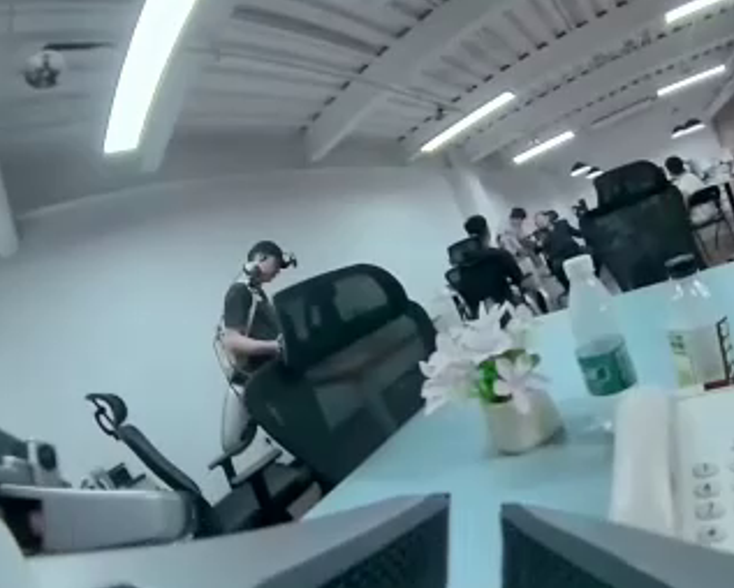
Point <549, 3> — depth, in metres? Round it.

2.4 m

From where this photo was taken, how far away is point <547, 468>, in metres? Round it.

0.4 m

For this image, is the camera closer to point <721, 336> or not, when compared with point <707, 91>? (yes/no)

Yes

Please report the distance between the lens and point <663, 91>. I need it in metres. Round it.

3.1 m

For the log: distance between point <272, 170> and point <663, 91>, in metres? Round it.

4.7 m

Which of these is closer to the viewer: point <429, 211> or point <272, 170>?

Point <272, 170>

